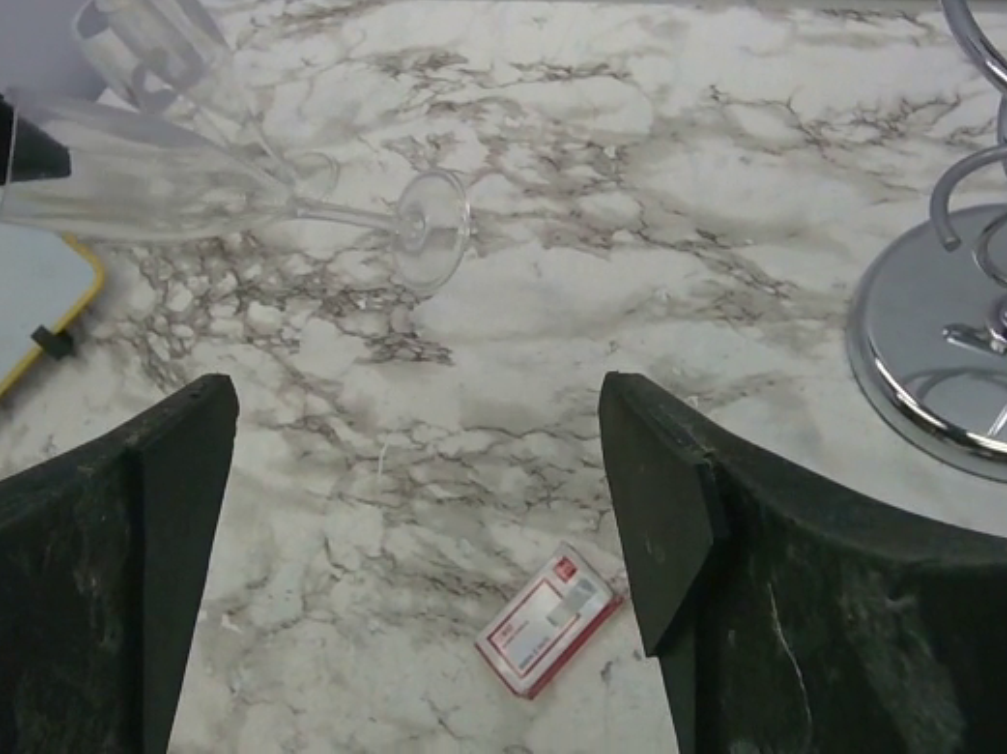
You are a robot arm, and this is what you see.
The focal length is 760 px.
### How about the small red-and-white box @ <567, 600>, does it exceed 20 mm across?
Yes.

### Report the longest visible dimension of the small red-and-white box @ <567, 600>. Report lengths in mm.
69

